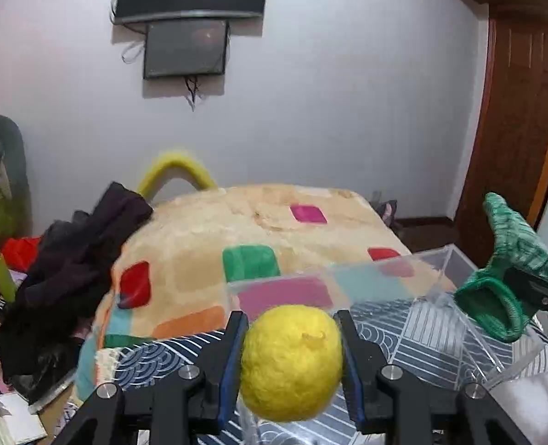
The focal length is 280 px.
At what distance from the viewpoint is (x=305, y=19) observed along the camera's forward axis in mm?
1211

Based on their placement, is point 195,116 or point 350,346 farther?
point 195,116

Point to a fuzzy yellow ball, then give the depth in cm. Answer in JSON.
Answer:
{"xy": [291, 362], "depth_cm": 8.2}

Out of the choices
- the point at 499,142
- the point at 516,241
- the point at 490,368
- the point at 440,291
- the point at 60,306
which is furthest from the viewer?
the point at 499,142

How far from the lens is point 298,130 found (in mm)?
1492

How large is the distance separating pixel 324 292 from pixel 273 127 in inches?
52.14

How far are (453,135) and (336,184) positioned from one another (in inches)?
42.47

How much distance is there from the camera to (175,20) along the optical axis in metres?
1.004

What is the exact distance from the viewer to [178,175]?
1405 millimetres

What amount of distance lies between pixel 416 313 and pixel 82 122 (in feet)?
5.083

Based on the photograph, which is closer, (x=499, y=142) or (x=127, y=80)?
(x=127, y=80)

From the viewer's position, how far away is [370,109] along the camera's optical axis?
153.6cm

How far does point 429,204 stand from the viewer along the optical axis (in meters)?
2.022

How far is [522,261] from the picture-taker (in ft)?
0.425

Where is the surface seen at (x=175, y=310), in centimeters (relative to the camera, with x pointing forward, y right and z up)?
(46.2, -17.7, -15.1)

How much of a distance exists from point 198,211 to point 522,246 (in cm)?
64.0

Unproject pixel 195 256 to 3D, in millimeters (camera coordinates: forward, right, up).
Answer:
(512, -147, -62)

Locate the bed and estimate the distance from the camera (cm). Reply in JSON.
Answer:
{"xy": [245, 222], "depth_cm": 63.9}

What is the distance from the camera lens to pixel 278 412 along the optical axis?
0.080 meters

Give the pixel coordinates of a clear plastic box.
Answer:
(383, 273)
